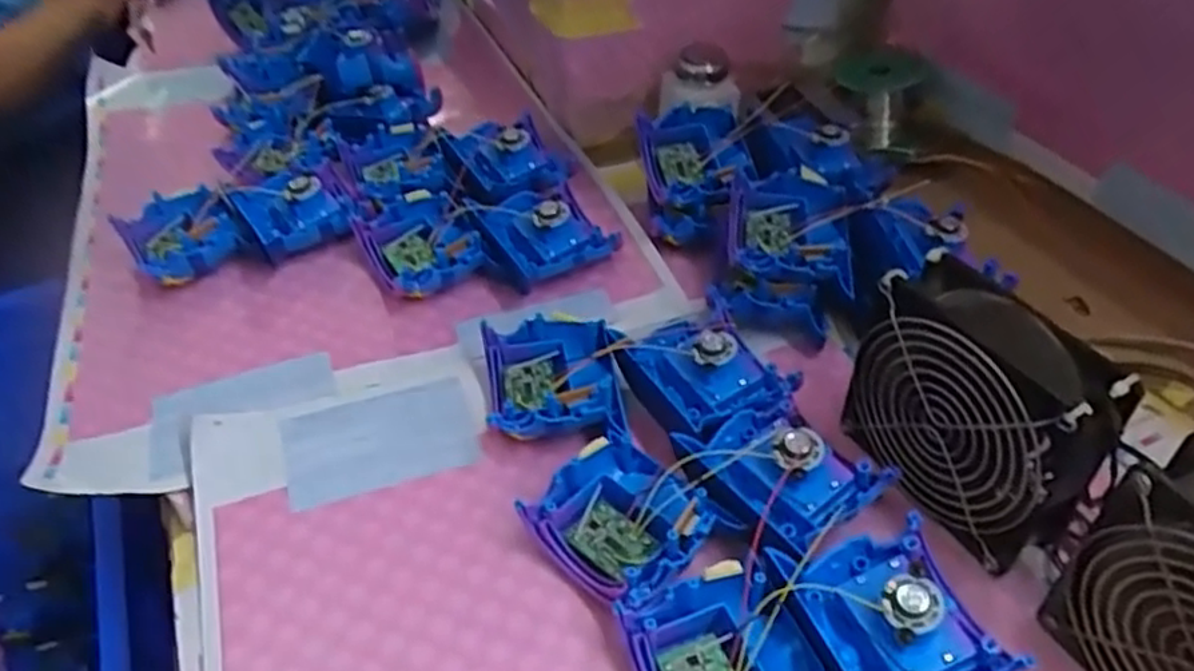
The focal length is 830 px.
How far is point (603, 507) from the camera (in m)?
0.41
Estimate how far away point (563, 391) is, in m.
0.48
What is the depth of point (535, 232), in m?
0.58
